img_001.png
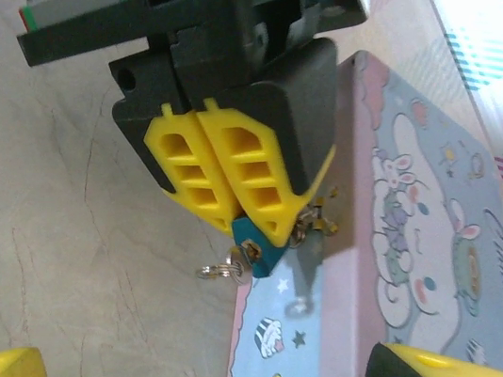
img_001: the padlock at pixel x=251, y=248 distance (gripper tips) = 0.05 m.
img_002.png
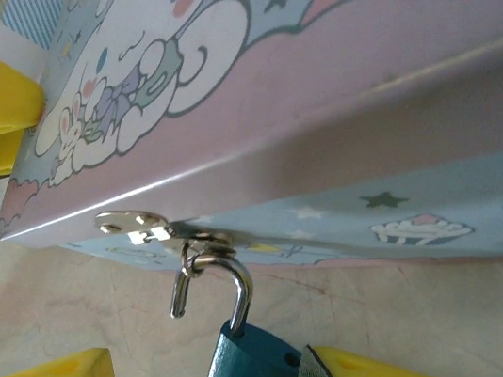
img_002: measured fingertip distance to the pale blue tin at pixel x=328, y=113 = 0.07 m.
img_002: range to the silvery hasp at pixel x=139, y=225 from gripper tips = 0.04 m.
